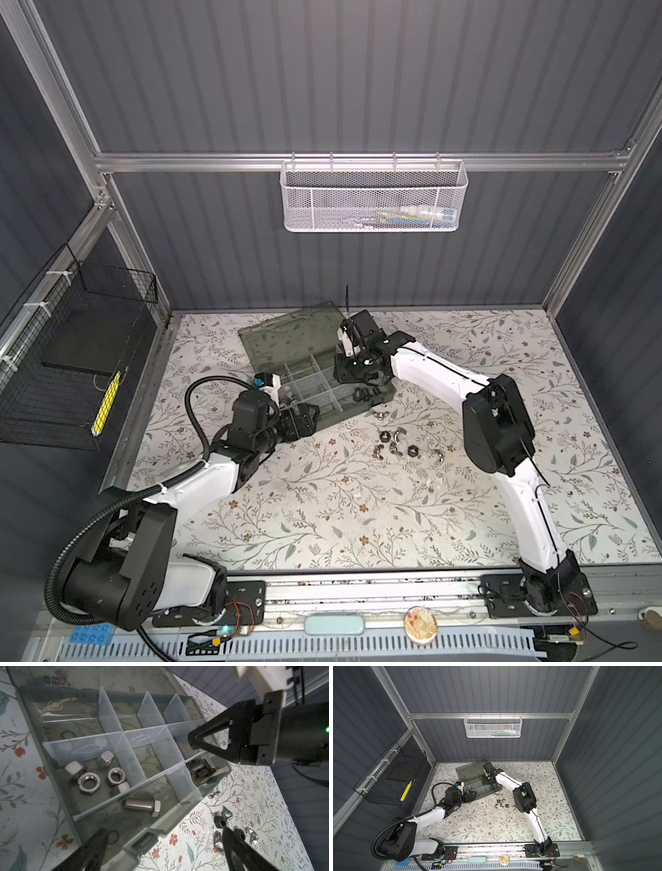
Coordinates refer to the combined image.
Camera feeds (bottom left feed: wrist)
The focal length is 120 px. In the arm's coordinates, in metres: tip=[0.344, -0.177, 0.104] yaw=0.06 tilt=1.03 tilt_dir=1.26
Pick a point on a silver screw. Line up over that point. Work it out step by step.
Silver screw: at (142, 805)
Where the gripper would land: (132, 831)
Offset right in the image ≈ 0.004 m
Offset up in the image ≈ 0.032 m
Image right, in the arm's axes = (cos(yaw), sin(yaw)) = (cos(0.06), sin(0.06)) = (0.998, 0.060)
Image up, in the arm's axes = (-sin(yaw), cos(yaw)) = (-0.060, 0.998)
Move = offset right × image right + offset up × image up = 0.004 × (0.998, 0.060) + 0.032 × (-0.060, 0.998) = (0.002, 0.032) m
Target = tip + move = (0.344, -0.177) + (0.002, 0.032) = (0.346, -0.145) m
Distance to move = √(0.002² + 0.032²) = 0.032 m
Lined up before the move (within 0.02 m)? 0.032 ≥ 0.02, so no
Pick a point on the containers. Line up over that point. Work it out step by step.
Containers: at (110, 719)
Where the gripper would land: (132, 831)
Offset right in the image ≈ -0.060 m
Offset up in the image ≈ 0.128 m
Image right, in the arm's axes = (cos(yaw), sin(yaw)) = (cos(0.06), sin(0.06)) = (0.998, 0.060)
Image up, in the arm's axes = (-sin(yaw), cos(yaw)) = (-0.060, 0.998)
Move = offset right × image right + offset up × image up = -0.060 × (0.998, 0.060) + 0.128 × (-0.060, 0.998) = (-0.068, 0.124) m
Target = tip + move = (0.344, -0.177) + (-0.068, 0.124) = (0.276, -0.053) m
Distance to move = √((-0.068)² + 0.124²) = 0.141 m
Lined up before the move (within 0.02 m)? 0.141 ≥ 0.02, so no
